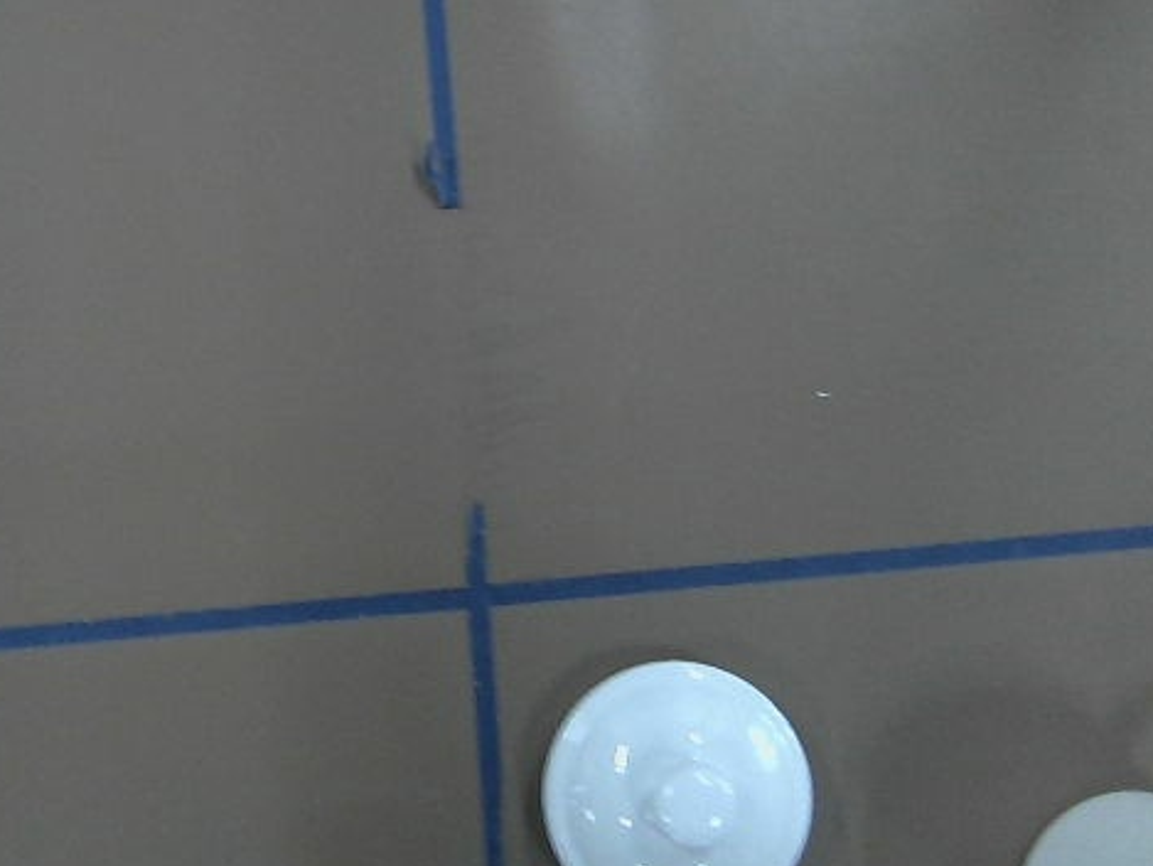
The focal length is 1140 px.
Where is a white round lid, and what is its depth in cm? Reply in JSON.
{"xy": [674, 783], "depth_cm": 45.3}
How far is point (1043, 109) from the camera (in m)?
0.49
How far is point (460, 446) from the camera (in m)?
0.47
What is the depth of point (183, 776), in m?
0.46
